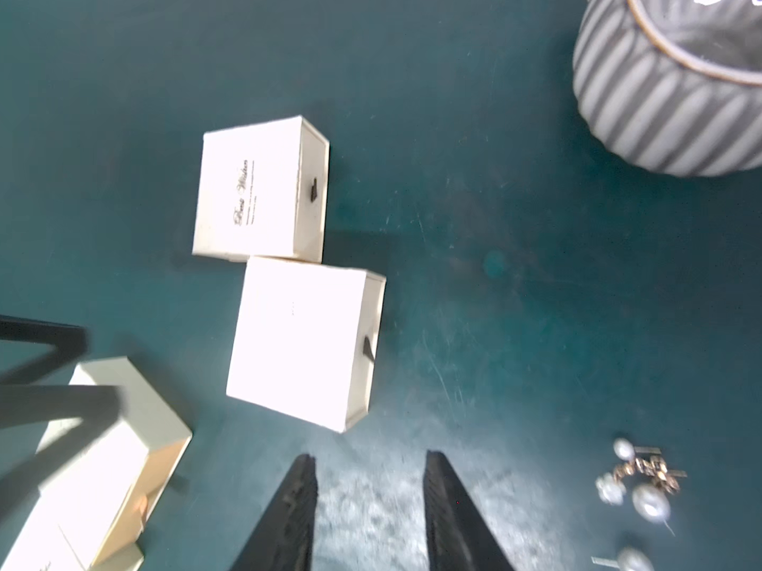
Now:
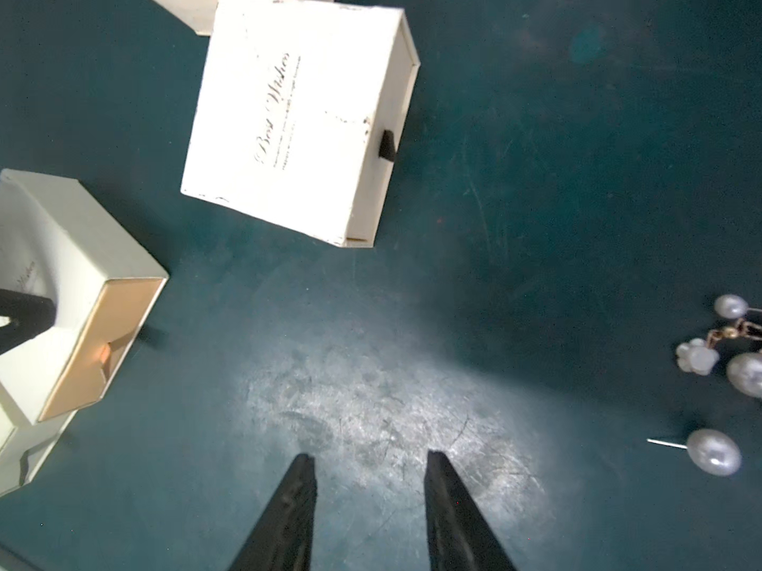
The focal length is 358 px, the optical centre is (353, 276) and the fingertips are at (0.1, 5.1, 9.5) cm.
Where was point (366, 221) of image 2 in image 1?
[360, 398]
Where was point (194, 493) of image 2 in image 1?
out of view
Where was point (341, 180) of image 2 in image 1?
[337, 382]
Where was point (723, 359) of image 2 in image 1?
[628, 491]
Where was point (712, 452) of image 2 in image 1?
[634, 569]
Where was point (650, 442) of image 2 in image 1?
[594, 563]
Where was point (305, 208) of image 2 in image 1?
[315, 399]
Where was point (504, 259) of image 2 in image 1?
[464, 418]
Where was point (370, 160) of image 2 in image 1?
[357, 361]
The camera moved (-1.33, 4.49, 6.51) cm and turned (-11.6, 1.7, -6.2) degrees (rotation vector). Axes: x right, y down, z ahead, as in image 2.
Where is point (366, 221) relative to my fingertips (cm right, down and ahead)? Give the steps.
In image 1: (360, 398)
Lens distortion: small, but non-square pixels can throw off triangulation
Depth by eye ≈ 14.8 cm
Right of the camera ≈ 0.5 cm
Down from the camera ≈ -2.1 cm
From the fingertips = (right, down, depth) − fingertips = (0.5, -2.1, 14.8) − (0.1, 5.1, 9.5) = (0.4, -7.2, 5.3) cm
Between the fingers? no
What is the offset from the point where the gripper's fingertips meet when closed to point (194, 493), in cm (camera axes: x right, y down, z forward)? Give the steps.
In image 1: out of view, so can't triangulate
Depth by eye ≈ 20.1 cm
Right of the camera ≈ -9.0 cm
Down from the camera ≈ 11.4 cm
From the fingertips = (right, down, depth) − fingertips = (-9.0, 11.4, 20.1) − (0.1, 5.1, 9.5) = (-9.1, 6.3, 10.6) cm
Between the fingers? no
